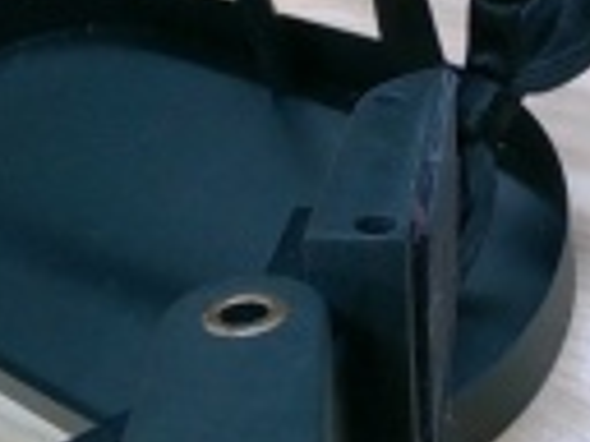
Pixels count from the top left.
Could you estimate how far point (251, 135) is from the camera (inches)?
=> ~14.8 inches
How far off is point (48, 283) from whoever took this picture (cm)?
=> ~35.2 centimetres
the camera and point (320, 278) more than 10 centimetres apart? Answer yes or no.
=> no
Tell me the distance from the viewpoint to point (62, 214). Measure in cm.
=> ~37.3 centimetres
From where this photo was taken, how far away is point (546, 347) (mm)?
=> ~266 millimetres
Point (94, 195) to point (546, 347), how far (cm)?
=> ~18.0 centimetres
